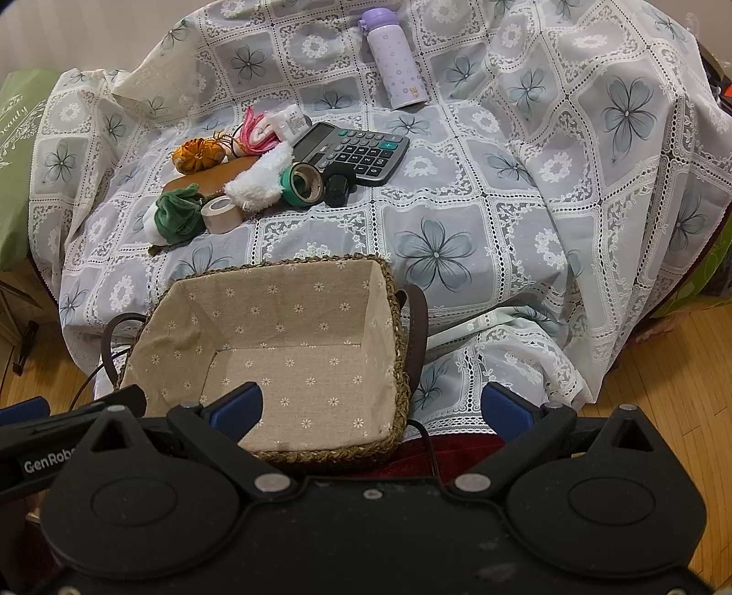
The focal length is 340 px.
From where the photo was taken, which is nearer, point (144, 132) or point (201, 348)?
point (201, 348)

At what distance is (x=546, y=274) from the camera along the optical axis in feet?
1.01

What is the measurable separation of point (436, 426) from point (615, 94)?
1.137 feet

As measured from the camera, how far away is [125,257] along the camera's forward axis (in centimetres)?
35.5

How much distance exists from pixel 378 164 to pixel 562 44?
28.2 cm

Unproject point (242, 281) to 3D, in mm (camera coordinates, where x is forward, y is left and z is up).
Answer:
(322, 132, 19)

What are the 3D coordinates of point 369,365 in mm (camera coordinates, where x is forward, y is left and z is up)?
(320, 6, -61)

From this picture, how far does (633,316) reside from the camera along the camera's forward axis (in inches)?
11.31

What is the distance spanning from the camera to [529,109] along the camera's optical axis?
360 millimetres

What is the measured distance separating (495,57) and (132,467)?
0.58 metres

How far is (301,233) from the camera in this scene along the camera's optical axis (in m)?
0.34

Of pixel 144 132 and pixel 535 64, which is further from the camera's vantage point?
pixel 144 132

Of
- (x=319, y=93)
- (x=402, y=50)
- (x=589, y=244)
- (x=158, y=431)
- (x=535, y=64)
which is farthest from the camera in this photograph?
(x=319, y=93)

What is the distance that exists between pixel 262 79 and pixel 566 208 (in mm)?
541

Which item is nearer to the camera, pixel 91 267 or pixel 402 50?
pixel 91 267

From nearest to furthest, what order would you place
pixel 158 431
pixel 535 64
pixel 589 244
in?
pixel 158 431, pixel 589 244, pixel 535 64

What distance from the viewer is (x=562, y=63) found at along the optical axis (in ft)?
0.91

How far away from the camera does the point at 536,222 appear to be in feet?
1.06

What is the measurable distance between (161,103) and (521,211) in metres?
0.68

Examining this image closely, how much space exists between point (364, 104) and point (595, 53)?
41.6cm

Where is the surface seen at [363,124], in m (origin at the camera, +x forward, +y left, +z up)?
(0.480, 0.018, 0.271)

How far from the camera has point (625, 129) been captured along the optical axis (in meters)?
0.22

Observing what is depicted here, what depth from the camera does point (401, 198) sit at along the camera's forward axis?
1.171 feet
